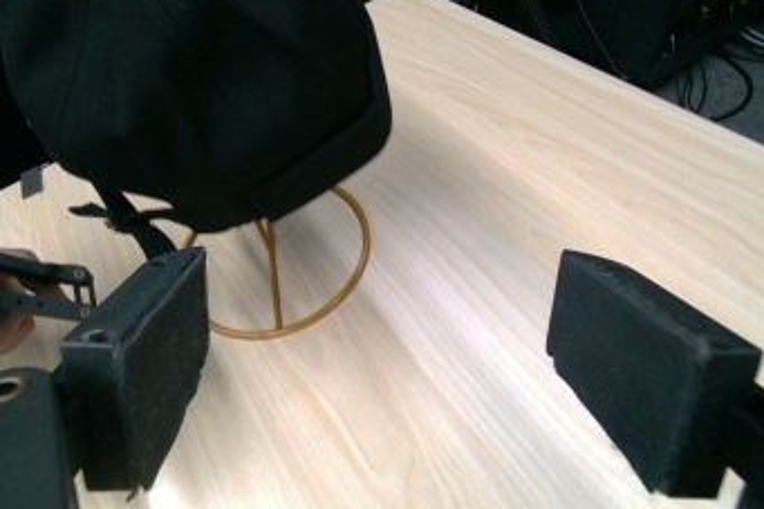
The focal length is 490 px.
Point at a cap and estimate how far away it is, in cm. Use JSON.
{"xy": [196, 86], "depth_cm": 20.3}
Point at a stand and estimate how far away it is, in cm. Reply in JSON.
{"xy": [305, 274], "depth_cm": 37.0}
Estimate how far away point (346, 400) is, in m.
0.304
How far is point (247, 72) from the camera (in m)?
0.204
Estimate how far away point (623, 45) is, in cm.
127.7
